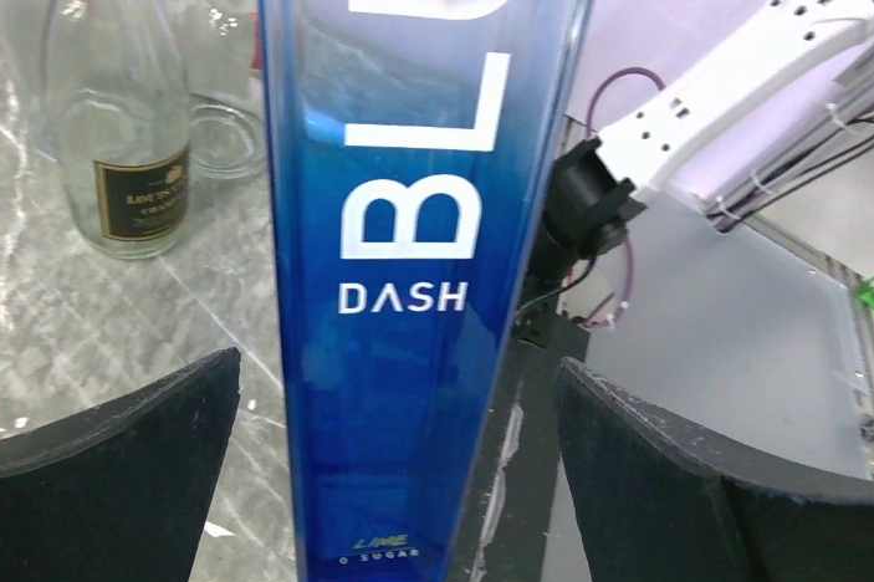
Input: How far is it from the fingertips to the bottle seen at [116, 90] (cm)? Format: JSON
Output: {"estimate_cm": 26.1}
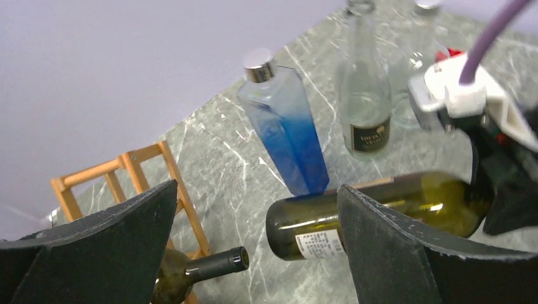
Input: How far is it from the fingertips to the dark labelled bottle seen at [430, 196] (cm)? Format: JSON
Output: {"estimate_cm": 19.0}
